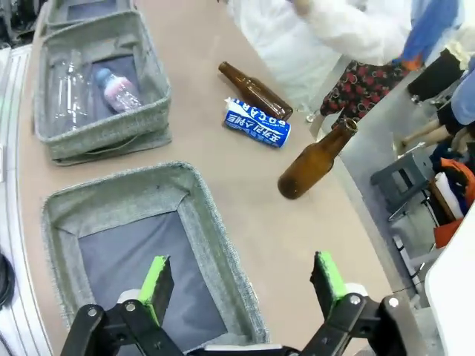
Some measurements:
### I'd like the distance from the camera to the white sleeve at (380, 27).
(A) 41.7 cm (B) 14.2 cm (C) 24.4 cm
A

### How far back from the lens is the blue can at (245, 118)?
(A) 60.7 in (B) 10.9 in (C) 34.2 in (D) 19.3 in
D

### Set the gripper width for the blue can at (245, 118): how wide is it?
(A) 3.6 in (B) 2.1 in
B

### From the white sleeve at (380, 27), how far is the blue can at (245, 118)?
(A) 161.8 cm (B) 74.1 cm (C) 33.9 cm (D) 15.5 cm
C

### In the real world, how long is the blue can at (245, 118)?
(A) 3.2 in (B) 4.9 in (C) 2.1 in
B

